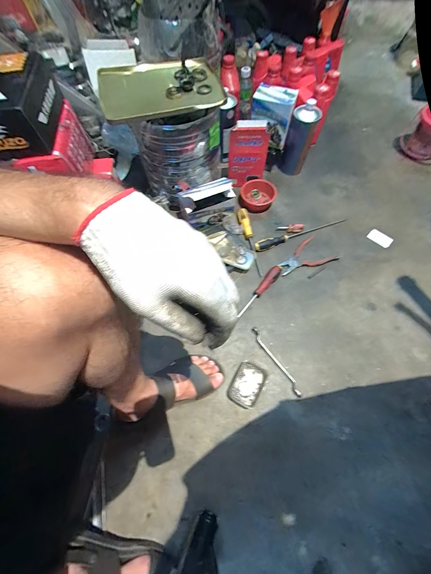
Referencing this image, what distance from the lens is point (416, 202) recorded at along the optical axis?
0.84 metres

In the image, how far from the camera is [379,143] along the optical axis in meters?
0.99

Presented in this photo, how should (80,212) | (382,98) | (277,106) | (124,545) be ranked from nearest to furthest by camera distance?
1. (80,212)
2. (124,545)
3. (277,106)
4. (382,98)

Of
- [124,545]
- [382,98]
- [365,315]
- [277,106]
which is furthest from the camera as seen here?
[382,98]

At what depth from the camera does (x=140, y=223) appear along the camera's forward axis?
7.21 inches

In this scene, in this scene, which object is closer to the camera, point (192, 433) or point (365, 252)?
point (192, 433)

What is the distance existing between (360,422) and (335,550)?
9.58 inches

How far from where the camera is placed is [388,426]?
544 millimetres

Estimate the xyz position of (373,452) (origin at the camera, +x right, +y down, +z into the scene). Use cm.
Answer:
(35.5, 37.3, 52.4)

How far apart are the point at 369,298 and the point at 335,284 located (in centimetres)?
9.9

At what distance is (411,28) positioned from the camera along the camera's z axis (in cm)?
123.4

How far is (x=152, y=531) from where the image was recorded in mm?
469

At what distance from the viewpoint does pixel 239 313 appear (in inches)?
25.94

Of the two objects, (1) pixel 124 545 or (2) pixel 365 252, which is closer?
(1) pixel 124 545

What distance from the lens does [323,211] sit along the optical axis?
31.95 inches

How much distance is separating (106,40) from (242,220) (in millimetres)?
651

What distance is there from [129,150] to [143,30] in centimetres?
31.9

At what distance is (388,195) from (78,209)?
1048mm

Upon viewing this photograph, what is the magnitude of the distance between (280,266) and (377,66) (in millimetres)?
1361

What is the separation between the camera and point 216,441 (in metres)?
0.53

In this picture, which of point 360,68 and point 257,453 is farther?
point 360,68

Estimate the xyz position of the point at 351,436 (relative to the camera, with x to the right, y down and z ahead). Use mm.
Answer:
(313, 344, 534)

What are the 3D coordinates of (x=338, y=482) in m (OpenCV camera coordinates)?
(0.264, 0.420, 0.499)
